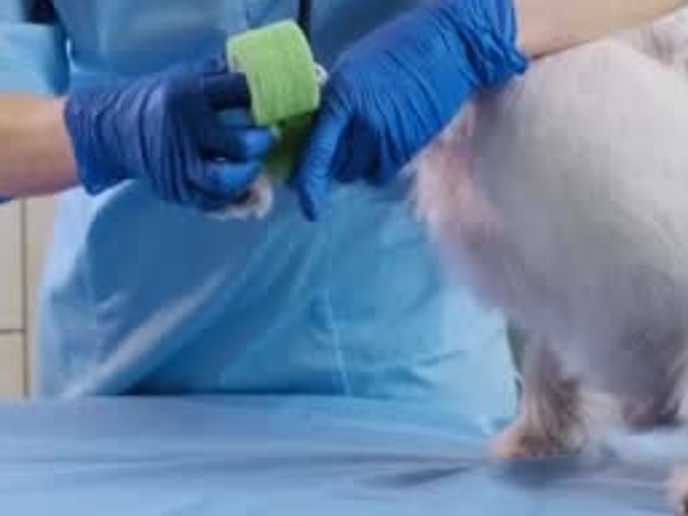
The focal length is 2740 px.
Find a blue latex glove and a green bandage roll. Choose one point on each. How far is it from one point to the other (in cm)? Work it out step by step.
Blue latex glove: at (408, 86), depth ≈ 169.3 cm
Green bandage roll: at (279, 86), depth ≈ 167.5 cm
Offset in the image plane ≈ 7.9 cm
Depth offset = 169.3 - 167.5 = 1.8 cm
Distance = √(offset in the image plane² + depth offset²) = √(7.9² + 1.8²) = 8.1 cm
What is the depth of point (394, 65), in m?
1.695
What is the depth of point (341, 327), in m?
2.044
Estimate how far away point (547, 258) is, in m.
1.736
